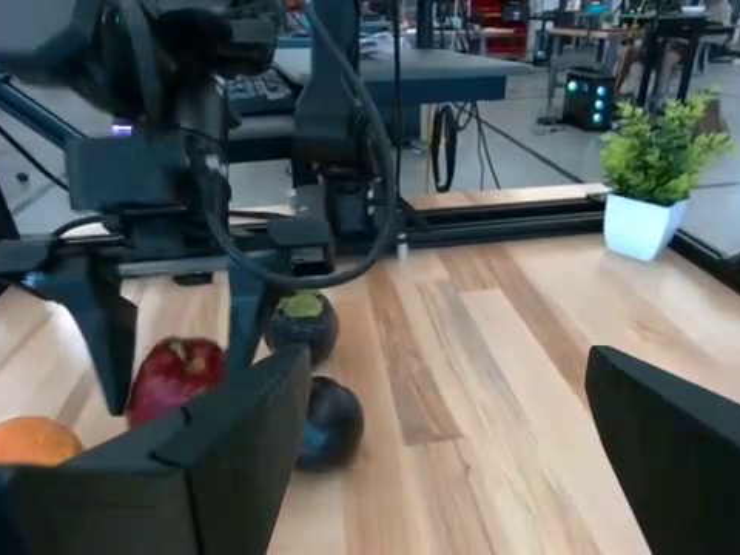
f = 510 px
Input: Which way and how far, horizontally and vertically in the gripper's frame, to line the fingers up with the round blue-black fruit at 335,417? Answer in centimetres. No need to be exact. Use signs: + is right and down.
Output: -5, +12
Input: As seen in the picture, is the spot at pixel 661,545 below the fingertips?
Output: yes
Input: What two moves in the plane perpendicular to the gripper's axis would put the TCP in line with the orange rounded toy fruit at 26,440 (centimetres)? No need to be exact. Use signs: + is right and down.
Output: -21, +11
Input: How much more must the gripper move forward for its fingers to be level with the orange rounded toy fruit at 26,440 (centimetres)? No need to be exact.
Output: 12
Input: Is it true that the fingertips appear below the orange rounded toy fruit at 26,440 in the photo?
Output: no
